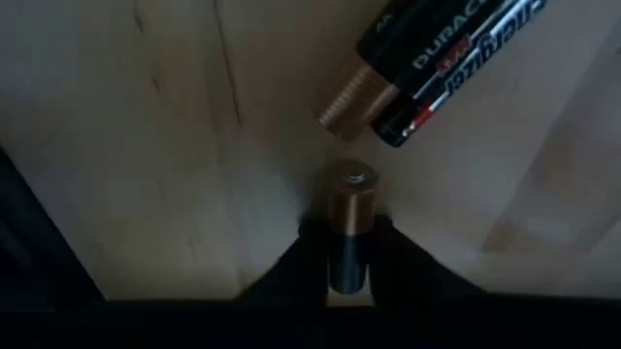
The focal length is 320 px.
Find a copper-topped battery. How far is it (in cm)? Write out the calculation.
Pixel: (361, 92)
Opposite edges: (328, 130), (377, 72)
Size in pixels = sqrt((377 - 328)^2 + (130 - 72)^2) = 76 px
Actual size: about 1.5 cm
Depth = focal length * actual size / size in pixels = 320 * 1.5 / 76 = 6.3 cm
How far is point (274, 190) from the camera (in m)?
0.09
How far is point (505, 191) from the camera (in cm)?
9.1
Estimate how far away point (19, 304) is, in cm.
10.6
